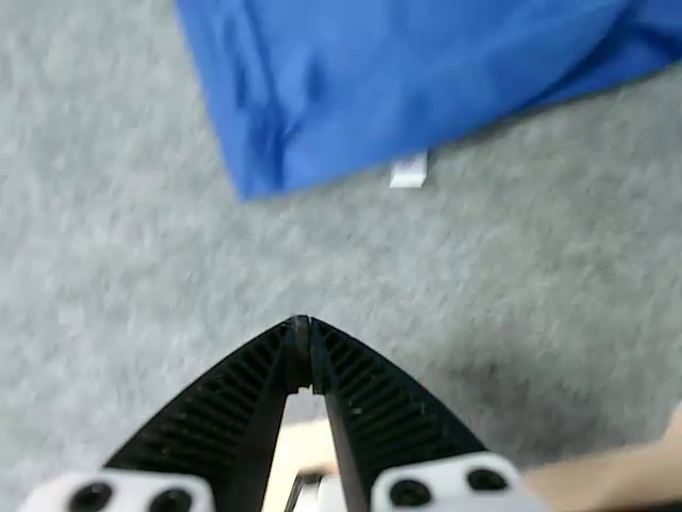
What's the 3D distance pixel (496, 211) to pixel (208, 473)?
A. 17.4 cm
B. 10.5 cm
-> A
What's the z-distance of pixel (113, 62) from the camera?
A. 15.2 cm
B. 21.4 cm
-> B
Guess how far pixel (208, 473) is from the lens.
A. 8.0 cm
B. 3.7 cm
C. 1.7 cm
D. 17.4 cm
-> A
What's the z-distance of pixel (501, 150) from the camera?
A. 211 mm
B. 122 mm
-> A
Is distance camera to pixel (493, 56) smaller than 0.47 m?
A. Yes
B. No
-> A
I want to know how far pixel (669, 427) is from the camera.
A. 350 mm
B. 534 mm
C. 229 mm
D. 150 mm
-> C
